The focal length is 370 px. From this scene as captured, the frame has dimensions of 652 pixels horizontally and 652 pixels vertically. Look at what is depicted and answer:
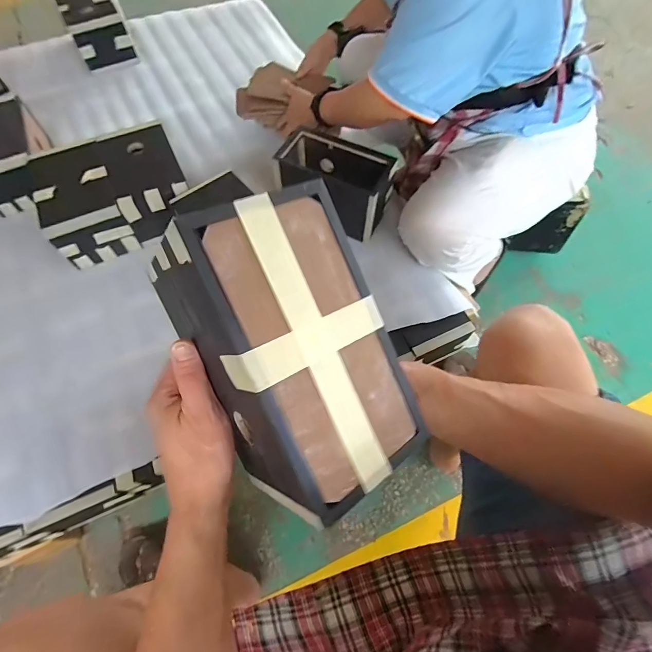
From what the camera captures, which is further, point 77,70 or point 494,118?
point 77,70

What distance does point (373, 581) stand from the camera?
0.452 meters

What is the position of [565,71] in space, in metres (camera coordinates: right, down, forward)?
(0.426, -0.452, 0.664)

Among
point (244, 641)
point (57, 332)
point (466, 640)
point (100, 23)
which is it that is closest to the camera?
point (466, 640)

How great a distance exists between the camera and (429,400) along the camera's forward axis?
34.6cm

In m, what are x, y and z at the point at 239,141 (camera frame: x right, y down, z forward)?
(-0.224, -0.478, 0.966)

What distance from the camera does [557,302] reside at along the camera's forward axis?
3.835 feet

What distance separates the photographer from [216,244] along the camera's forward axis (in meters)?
0.224

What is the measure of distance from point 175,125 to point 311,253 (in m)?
0.958

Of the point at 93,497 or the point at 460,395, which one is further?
the point at 93,497

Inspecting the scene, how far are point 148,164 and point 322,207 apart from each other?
668 mm

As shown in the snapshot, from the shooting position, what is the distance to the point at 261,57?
3.819ft

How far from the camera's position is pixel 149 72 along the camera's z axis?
109.4 centimetres

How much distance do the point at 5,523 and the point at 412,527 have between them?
0.707 m

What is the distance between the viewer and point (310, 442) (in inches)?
9.60

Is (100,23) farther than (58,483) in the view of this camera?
Yes

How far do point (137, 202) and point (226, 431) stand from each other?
0.602m

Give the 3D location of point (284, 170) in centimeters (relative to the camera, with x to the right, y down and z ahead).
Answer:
(-8.4, -31.0, 74.7)

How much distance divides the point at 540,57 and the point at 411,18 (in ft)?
0.730

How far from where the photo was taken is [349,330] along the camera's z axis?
0.265 metres

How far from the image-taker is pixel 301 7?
210.2 centimetres

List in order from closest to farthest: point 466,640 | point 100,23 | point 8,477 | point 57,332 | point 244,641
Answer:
point 466,640 < point 244,641 < point 8,477 < point 57,332 < point 100,23

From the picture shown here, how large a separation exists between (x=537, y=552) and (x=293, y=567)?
1.812 feet
